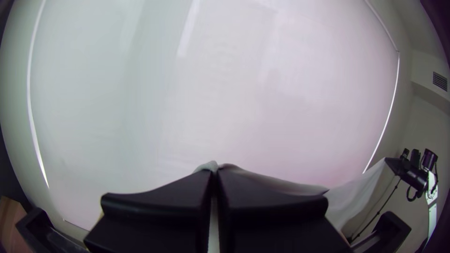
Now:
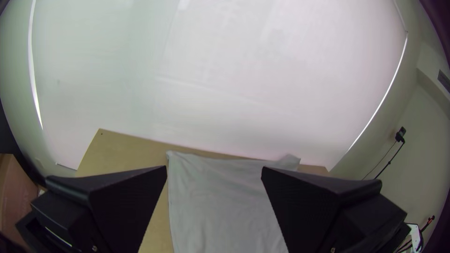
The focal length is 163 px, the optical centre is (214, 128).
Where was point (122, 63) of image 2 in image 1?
[120, 153]
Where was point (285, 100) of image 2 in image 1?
[282, 172]
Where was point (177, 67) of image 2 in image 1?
[174, 159]
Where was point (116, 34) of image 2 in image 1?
[110, 126]
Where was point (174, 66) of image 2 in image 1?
[170, 159]
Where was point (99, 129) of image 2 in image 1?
hidden
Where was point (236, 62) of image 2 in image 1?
[231, 149]
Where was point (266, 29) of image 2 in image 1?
[258, 112]
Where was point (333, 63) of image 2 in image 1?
[329, 124]
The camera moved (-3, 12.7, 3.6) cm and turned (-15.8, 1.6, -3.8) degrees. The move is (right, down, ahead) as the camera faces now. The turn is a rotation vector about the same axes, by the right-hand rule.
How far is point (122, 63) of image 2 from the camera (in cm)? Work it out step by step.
In image 1: (120, 153)
Lens distortion: too large to triangulate
Depth by eye ≈ 38.2 cm
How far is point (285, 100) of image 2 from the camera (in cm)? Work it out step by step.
In image 1: (282, 172)
Lens distortion: too large to triangulate
Depth by eye ≈ 54.9 cm
